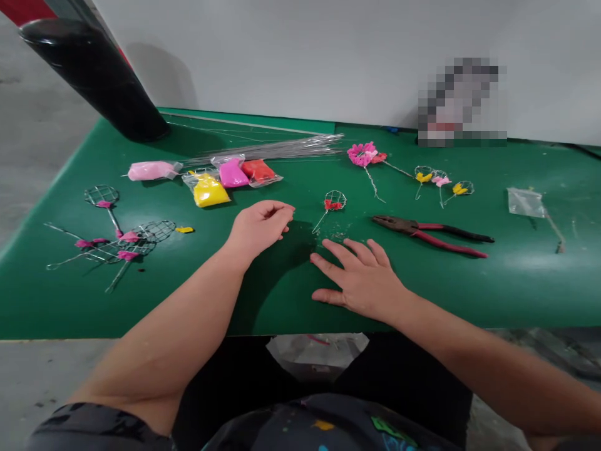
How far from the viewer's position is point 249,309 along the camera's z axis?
25.5 centimetres

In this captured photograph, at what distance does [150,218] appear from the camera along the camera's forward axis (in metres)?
0.314

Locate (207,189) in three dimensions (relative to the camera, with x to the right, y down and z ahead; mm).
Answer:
(-150, -76, 324)

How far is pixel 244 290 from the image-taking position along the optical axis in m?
0.268

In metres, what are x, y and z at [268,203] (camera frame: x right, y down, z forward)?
(-0.042, -0.038, 0.265)

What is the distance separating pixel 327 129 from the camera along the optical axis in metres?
0.441

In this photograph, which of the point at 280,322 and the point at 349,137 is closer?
the point at 280,322

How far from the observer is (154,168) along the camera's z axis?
0.331 meters

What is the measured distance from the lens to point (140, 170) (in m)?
0.326

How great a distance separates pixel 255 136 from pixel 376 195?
0.295 m

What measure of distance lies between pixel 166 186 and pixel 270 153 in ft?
0.671

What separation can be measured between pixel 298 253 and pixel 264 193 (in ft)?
0.501

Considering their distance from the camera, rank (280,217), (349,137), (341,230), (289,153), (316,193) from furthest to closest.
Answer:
1. (349,137)
2. (289,153)
3. (316,193)
4. (341,230)
5. (280,217)

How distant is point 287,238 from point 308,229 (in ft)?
0.130

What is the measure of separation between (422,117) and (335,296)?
21.07 inches

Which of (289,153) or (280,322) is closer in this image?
(280,322)

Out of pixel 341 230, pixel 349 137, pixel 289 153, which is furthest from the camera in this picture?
pixel 349 137

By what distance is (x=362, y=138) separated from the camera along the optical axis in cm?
44.2

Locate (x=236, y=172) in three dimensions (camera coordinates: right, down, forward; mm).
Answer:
(-106, -116, 334)

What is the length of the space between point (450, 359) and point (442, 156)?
489mm

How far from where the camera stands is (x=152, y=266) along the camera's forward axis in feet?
0.919

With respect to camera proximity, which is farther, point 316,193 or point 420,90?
point 420,90

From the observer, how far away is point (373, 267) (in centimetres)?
26.0
